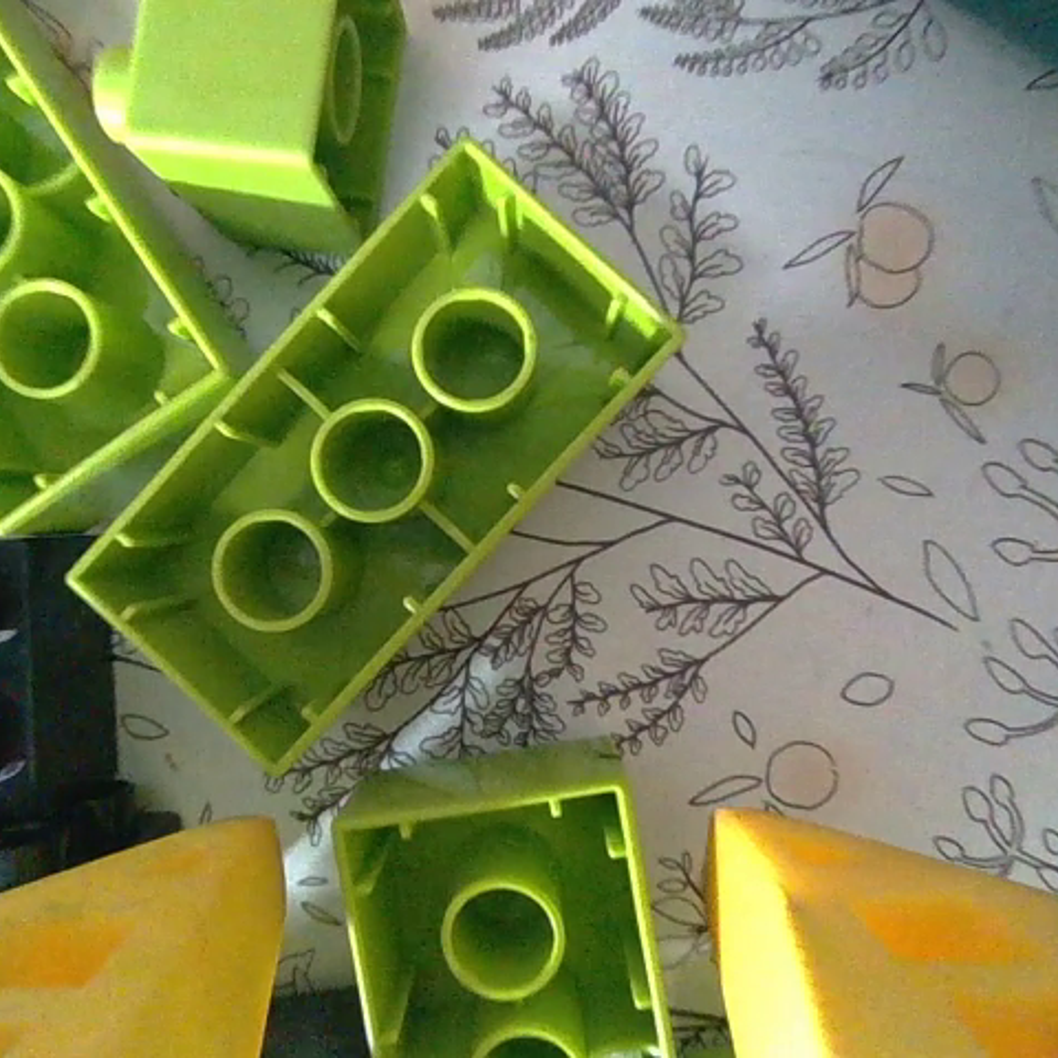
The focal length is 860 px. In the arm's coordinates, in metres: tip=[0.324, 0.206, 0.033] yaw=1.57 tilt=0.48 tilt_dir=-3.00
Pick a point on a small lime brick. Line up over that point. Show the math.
Small lime brick: at (490, 948)
Spot straight below the gripper: (495, 855)
Error right in the image ≈ -0.002 m
Error up in the image ≈ -0.012 m
Image right, in the arm's axes = (cos(yaw), sin(yaw)) = (cos(1.57), sin(1.57)) = (0.001, 1.000)
Image up, in the arm's axes = (-sin(yaw), cos(yaw)) = (-1.000, 0.001)
Move = error right · image right + error up · image up = -0.002 · (0.001, 1.000) + (-0.012) · (-1.000, 0.001) = (0.012, -0.002) m
Goal = tip + move = (0.324, 0.206) + (0.012, -0.002) = (0.336, 0.204) m
Distance to move = √(0.012² + (-0.002)²) = 0.012 m
Already lined up (within 0.02 m)? 0.012 < 0.02, so yes
